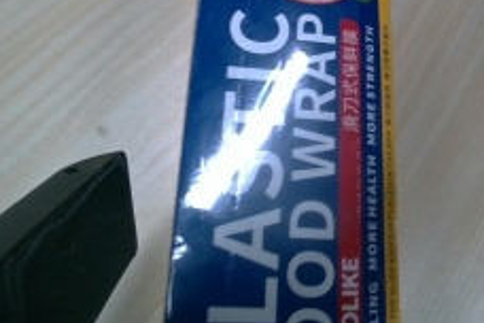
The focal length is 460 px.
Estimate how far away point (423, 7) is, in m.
0.190
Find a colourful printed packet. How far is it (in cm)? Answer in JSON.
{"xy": [283, 309], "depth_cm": 8.8}
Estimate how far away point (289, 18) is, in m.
0.104
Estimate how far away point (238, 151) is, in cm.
9.4
